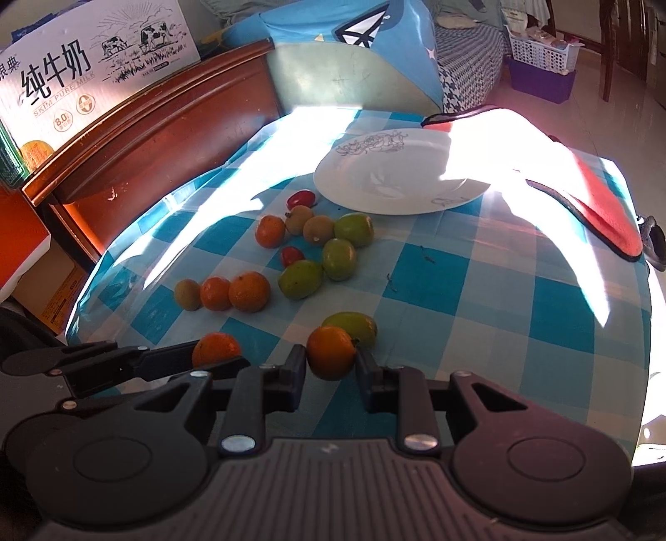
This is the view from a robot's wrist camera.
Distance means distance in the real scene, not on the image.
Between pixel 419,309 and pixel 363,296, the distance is 0.04 m.
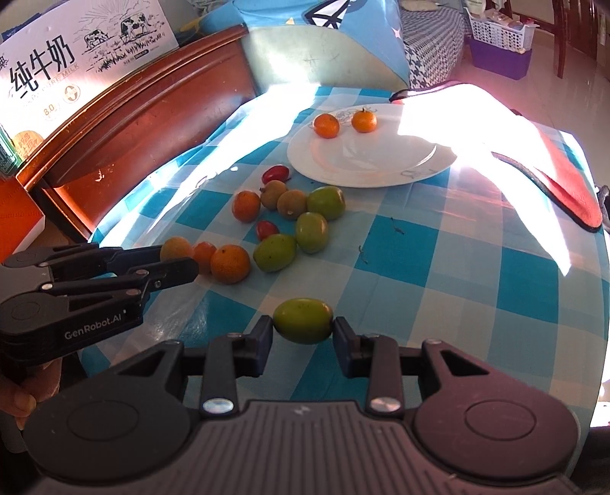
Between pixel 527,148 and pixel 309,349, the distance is 0.30 m.
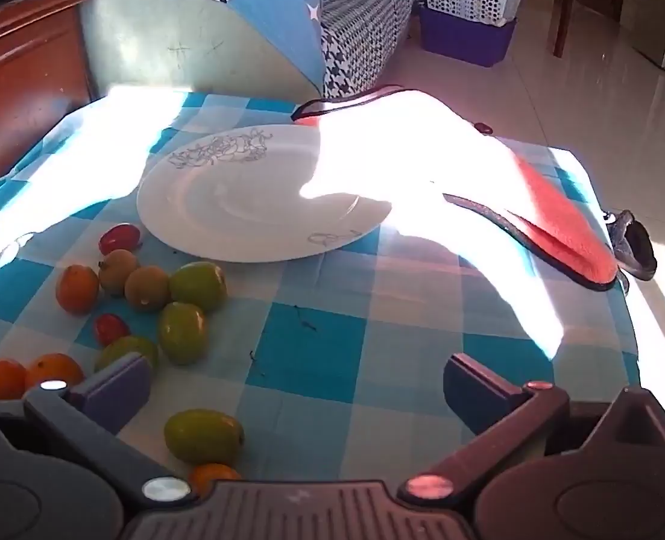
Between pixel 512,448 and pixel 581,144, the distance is 1.44 m.
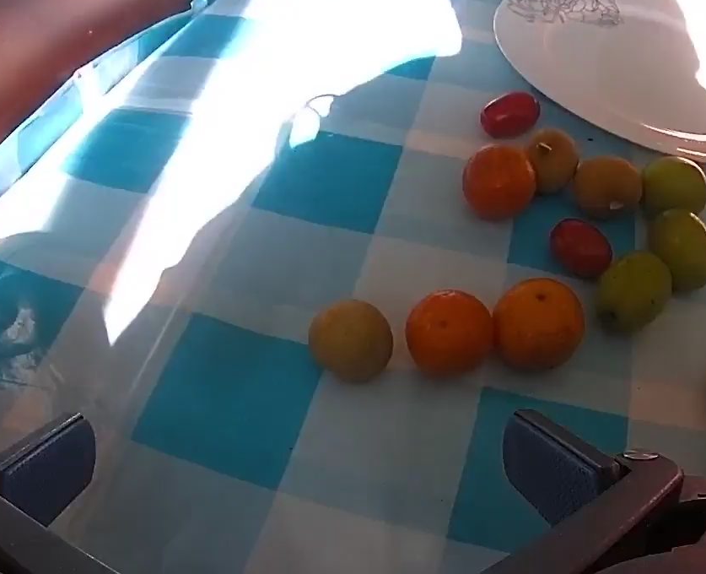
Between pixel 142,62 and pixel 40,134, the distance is 0.09 m.
